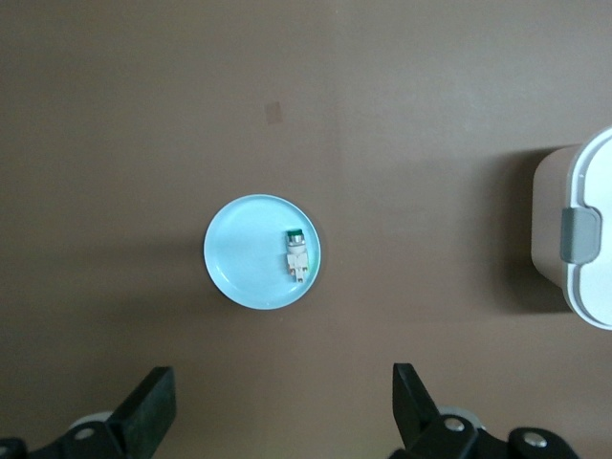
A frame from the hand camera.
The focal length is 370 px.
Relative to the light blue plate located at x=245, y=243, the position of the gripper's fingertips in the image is lower.
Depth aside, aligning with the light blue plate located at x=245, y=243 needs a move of 0.09m to the left and 0.01m up.
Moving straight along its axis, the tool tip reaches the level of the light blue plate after 0.43m.
